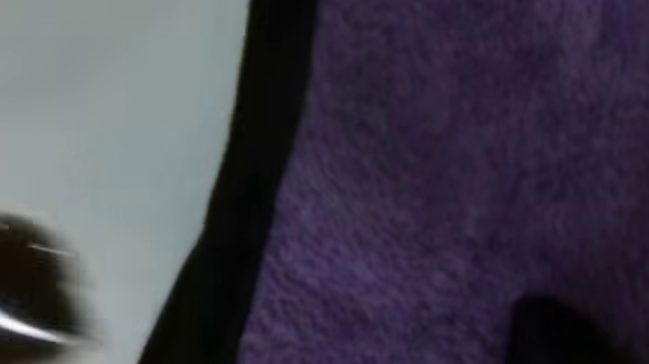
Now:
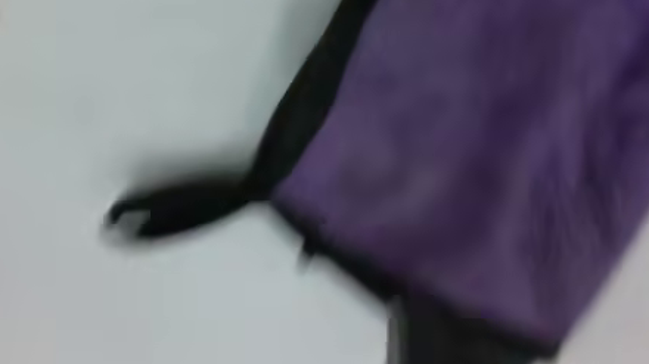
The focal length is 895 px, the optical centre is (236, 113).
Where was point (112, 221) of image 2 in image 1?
out of view
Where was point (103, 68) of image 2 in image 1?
out of view
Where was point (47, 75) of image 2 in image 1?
out of view
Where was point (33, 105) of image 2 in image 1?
out of view
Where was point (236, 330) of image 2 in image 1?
out of view
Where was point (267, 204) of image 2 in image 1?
out of view
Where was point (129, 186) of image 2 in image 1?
out of view
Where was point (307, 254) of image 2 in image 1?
out of view
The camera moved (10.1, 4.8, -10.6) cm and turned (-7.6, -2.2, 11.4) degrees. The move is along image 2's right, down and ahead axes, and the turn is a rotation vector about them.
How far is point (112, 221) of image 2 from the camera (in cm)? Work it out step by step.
Same point in image 1: out of view, so can't triangulate
Estimated depth ≈ 26.5 cm
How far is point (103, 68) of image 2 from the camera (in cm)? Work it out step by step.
Same point in image 1: out of view, so can't triangulate
Estimated depth ≈ 25.0 cm
